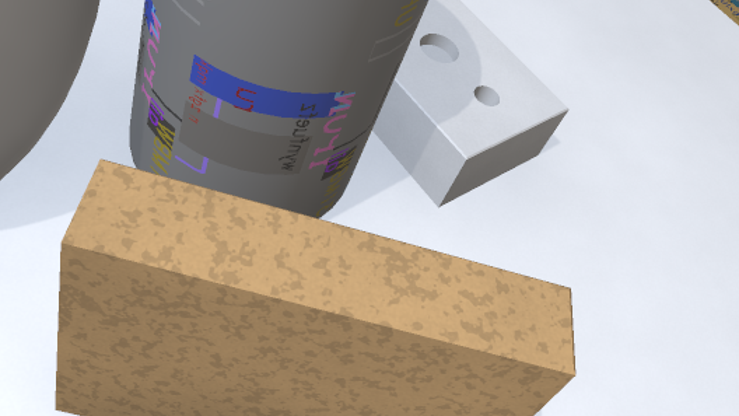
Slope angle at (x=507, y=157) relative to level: 90°
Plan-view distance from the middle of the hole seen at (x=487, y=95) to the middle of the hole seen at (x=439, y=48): 2 cm
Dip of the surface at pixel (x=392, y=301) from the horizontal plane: 0°
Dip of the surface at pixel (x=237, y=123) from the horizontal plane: 90°
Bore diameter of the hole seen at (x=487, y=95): 1 cm
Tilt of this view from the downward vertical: 40°
